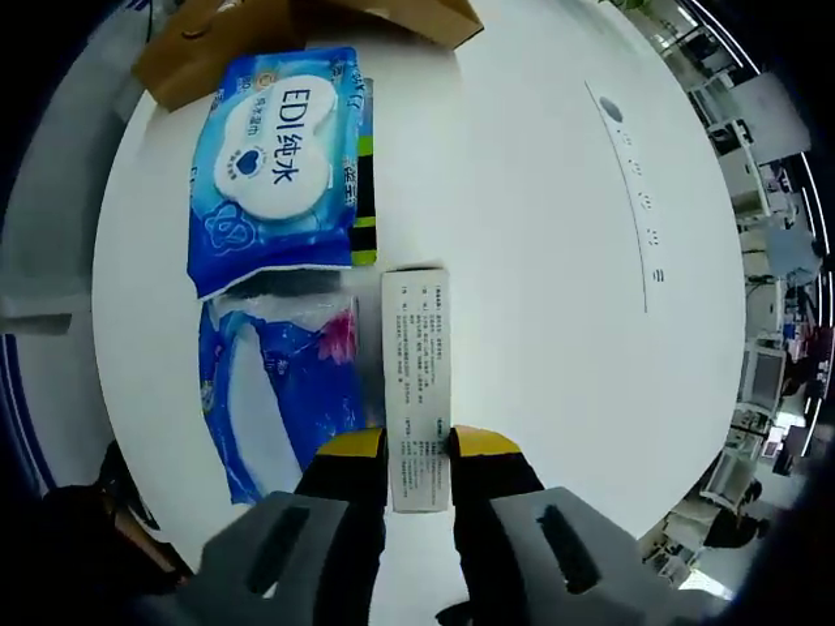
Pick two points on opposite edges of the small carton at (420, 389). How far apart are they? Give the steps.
True size ≈ 2.7 cm
Opposite edges: (385, 391), (450, 388)
Apparent size = √((450 − 385)² + (391 − 388)²) = 65 px
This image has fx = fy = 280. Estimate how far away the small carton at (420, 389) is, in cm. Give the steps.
Distance = focal length × true size ÷ apparent size = 280 × 2.7 ÷ 65 = 11.6 cm
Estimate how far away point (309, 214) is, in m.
0.13
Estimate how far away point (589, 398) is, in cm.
19.6
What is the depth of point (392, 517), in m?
0.17
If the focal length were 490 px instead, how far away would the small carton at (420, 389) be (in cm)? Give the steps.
Distance = focal length × true size ÷ apparent size = 490 × 2.7 ÷ 65 = 20.4 cm
